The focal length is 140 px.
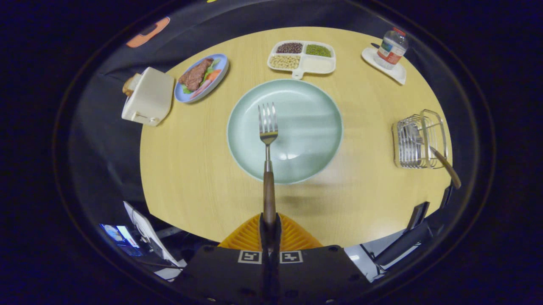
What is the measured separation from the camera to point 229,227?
0.26 m

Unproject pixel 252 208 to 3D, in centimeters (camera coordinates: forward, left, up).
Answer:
(24.8, 4.5, -12.2)

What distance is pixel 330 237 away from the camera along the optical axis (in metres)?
0.21

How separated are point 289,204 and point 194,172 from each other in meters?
0.23

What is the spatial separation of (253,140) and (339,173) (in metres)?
0.17

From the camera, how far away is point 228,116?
27.7 cm

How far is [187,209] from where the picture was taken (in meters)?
0.29

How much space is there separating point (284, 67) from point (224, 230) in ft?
1.49

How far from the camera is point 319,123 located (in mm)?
229

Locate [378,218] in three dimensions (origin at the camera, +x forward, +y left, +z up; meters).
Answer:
(0.187, -0.213, -0.151)

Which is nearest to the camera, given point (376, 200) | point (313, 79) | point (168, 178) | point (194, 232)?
point (376, 200)

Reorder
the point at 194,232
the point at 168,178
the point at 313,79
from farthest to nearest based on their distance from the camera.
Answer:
the point at 168,178 > the point at 194,232 > the point at 313,79

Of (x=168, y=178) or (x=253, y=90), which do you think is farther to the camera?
(x=168, y=178)

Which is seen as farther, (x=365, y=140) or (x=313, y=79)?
(x=313, y=79)

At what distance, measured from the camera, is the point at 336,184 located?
0.22 metres

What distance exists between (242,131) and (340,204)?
0.796ft

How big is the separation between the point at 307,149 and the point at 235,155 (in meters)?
0.13

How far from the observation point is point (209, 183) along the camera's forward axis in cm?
27.4

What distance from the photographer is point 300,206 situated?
0.23m

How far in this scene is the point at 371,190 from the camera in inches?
7.90

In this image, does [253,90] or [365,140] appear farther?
[253,90]

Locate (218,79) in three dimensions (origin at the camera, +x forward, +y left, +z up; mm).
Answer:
(266, 141, 213)

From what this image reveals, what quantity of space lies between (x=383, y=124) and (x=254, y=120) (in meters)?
0.27
